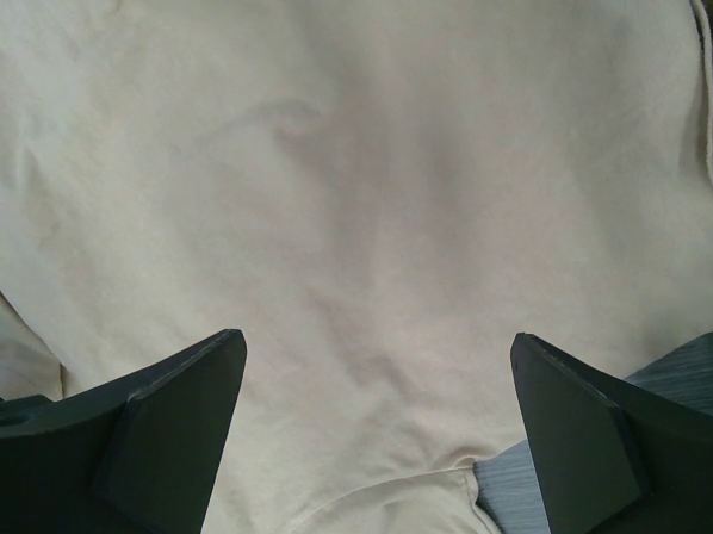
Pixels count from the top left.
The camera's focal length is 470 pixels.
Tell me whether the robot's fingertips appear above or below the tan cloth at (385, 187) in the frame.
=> Below.
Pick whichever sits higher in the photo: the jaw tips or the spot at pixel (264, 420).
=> The jaw tips.
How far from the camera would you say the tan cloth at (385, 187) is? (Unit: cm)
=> Roughly 24.4 centimetres.
